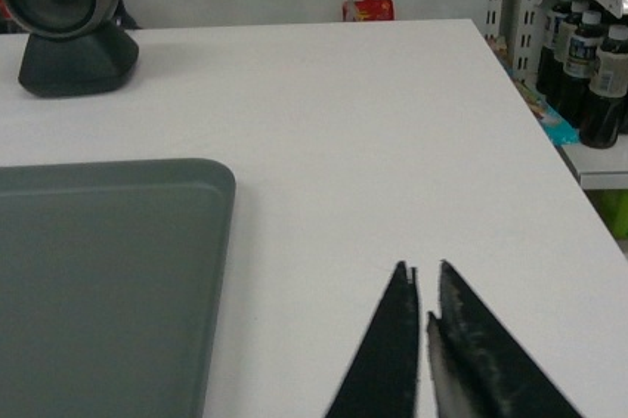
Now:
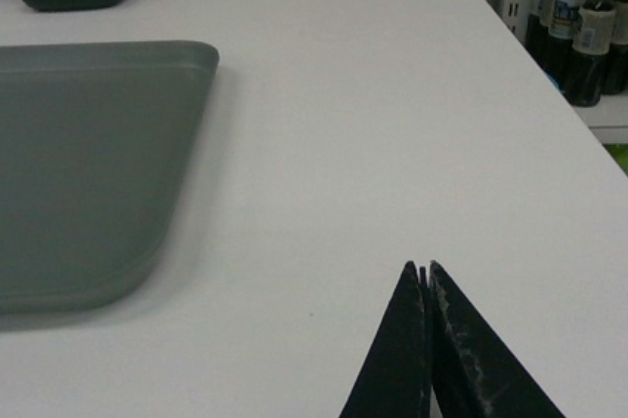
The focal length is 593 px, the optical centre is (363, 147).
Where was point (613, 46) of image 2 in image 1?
out of view
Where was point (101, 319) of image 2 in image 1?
out of view
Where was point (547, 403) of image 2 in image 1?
on the gripper
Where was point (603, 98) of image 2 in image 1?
[620, 138]
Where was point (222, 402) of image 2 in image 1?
out of view
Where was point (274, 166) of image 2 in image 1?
[302, 338]
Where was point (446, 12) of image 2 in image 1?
[472, 97]
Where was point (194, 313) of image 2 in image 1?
out of view
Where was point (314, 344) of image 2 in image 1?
out of view
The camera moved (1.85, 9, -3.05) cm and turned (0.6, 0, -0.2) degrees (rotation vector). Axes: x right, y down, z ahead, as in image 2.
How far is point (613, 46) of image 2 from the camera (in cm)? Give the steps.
In image 1: out of view, so can't triangulate
Depth by eye ≈ 110.4 cm
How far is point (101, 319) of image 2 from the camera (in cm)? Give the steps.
In image 1: out of view, so can't triangulate
Depth by eye ≈ 23.2 cm
